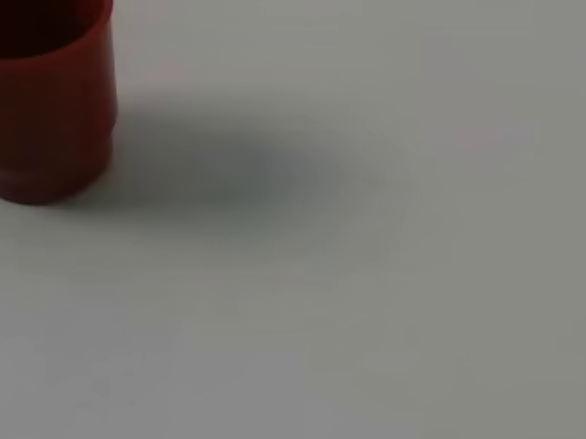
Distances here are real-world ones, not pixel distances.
[request] How far do you reckon pixel <382, 303> is from pixel <189, 92>?
[reply] roughly 14.0 cm
[request] Let me check the distance from pixel <17, 382> to the red cup at <20, 76>.
[reply] roughly 11.3 cm
[request] Can you estimate how far pixel <228, 122> is from pixel <27, 257>?
[reply] roughly 11.3 cm
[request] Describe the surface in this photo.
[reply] It is a plain, smooth-looking, pale grey surface.
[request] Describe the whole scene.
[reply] A dark red cup stands at the upper left, partly cut off by the edge of the photo. It casts a soft shadow to its right across a plain, pale grey surface. The rest of the surface is empty.
[request] Could you work out the distance between pixel <34, 45> and pixel <138, 343>?
[reply] roughly 13.7 cm
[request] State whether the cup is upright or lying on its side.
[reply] Upright
